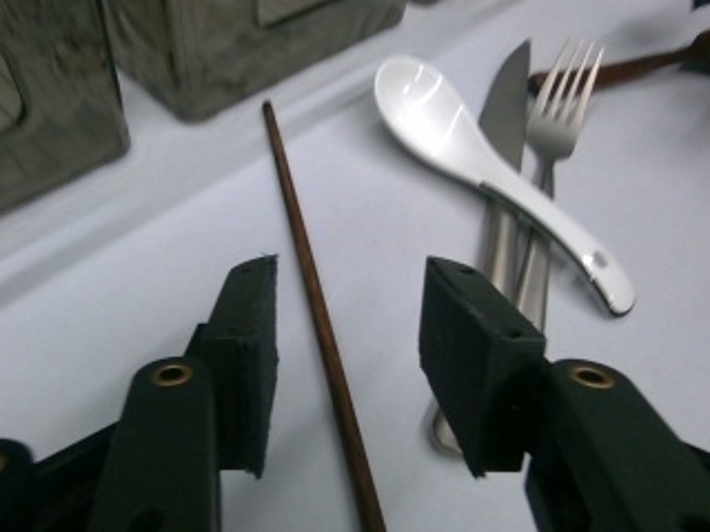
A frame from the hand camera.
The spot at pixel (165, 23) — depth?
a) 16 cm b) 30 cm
a) 16 cm
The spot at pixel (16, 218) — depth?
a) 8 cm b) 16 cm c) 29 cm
b) 16 cm
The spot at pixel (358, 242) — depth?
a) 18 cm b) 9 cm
a) 18 cm
